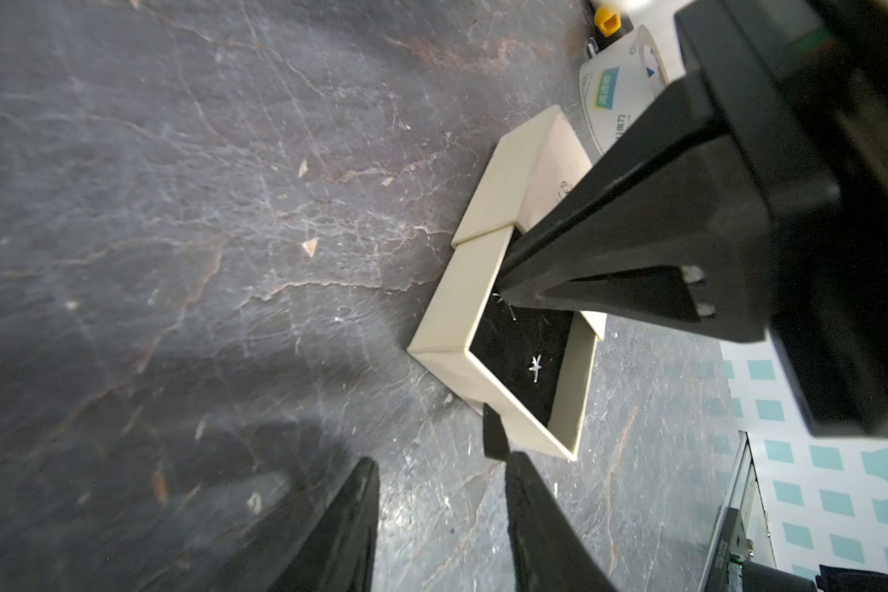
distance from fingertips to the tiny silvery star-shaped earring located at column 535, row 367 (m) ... 0.072
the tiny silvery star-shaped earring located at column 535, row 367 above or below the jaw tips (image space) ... above
